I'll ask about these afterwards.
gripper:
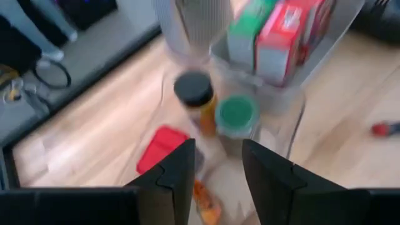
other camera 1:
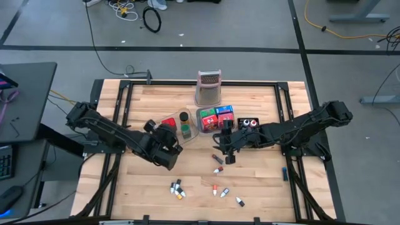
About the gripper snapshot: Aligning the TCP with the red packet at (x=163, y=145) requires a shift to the left.
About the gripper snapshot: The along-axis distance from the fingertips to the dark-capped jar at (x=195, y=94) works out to 127 mm.
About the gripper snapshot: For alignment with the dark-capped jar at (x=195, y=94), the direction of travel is left.
